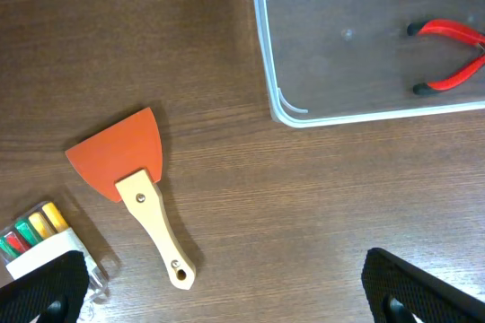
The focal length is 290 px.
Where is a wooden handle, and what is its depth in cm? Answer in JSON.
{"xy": [139, 192], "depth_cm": 29.0}
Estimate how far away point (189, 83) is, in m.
0.301
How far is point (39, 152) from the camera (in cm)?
31.0
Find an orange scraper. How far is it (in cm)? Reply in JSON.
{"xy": [115, 160], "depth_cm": 29.2}
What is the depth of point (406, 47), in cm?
29.1
